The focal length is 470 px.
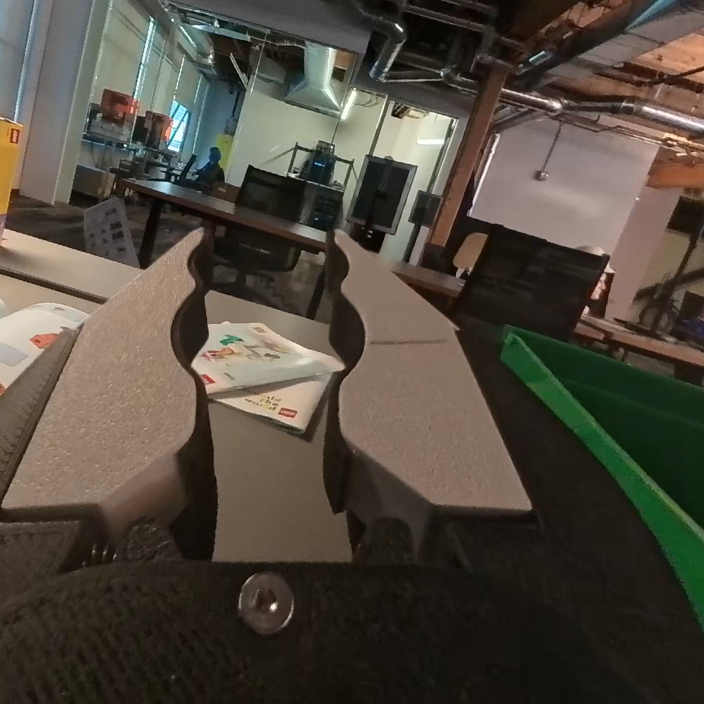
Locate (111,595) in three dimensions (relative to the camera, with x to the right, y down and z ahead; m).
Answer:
(-0.026, 0.026, 0.052)

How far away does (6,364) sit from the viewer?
0.245 metres

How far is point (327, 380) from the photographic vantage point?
0.437 metres

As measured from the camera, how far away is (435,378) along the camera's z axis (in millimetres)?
89

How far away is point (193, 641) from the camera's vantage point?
5.1 cm

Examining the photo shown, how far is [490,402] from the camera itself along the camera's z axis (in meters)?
0.086

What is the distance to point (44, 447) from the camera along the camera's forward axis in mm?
67

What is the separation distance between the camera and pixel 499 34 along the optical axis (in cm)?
427.7

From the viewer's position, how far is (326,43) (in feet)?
14.140

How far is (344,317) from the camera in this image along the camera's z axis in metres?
0.104
